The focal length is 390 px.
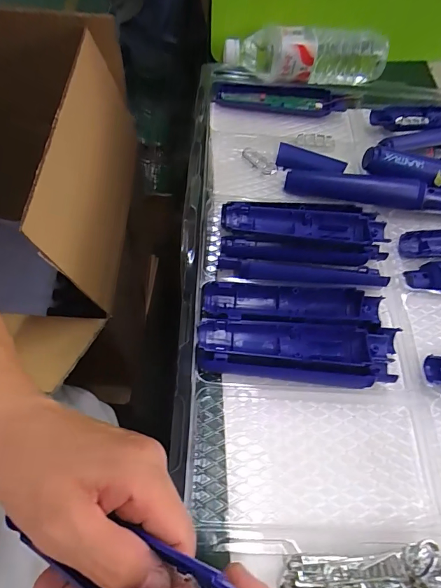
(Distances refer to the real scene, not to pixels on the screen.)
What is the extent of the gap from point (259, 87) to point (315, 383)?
1.293 feet

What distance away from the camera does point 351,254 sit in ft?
1.29

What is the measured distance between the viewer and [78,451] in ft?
0.68

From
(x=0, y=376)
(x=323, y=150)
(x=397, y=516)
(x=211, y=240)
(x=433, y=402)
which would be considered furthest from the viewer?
(x=323, y=150)

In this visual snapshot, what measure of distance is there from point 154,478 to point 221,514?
0.402 feet

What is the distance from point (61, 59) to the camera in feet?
1.78

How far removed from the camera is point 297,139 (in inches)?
19.31

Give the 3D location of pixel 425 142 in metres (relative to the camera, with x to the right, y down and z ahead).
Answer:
(0.251, -0.185, 0.476)

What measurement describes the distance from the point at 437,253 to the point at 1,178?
0.83 m

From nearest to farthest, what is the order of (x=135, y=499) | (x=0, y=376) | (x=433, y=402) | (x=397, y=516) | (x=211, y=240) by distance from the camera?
(x=135, y=499)
(x=0, y=376)
(x=397, y=516)
(x=433, y=402)
(x=211, y=240)

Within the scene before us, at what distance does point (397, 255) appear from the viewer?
420 mm

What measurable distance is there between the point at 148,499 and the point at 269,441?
146 mm

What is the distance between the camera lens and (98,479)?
200 mm

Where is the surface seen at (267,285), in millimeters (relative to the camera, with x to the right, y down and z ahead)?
(46, -8, 376)

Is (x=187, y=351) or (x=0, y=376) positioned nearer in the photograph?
(x=0, y=376)

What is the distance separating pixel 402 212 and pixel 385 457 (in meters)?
0.25

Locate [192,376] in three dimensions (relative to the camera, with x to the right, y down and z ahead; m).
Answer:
(-0.024, 0.069, 0.325)

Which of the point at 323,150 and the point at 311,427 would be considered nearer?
the point at 311,427

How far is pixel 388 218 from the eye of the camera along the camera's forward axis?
0.42m

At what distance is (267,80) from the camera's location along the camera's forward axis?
518 mm

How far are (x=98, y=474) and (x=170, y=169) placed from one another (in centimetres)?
90.3

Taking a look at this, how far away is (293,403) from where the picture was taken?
34.0 cm

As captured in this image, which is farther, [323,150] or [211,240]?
[323,150]
